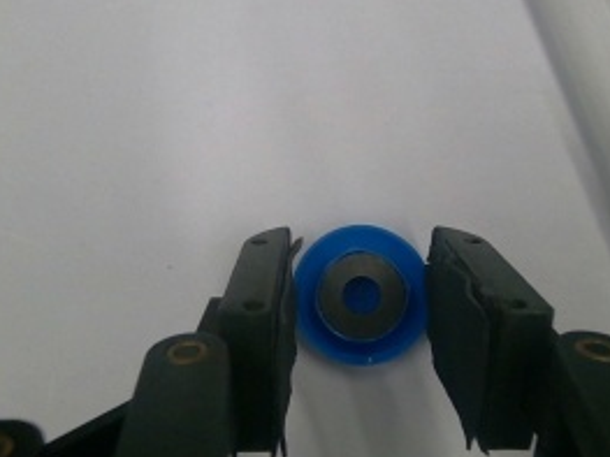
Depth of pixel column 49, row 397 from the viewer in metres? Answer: Approximately 0.113 m
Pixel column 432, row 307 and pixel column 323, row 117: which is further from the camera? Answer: Pixel column 323, row 117
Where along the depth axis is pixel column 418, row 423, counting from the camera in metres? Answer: Approximately 0.106 m
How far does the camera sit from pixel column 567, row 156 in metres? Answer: Approximately 0.115 m
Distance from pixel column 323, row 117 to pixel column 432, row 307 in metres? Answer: Approximately 0.054 m
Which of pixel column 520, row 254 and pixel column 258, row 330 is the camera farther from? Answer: Pixel column 520, row 254
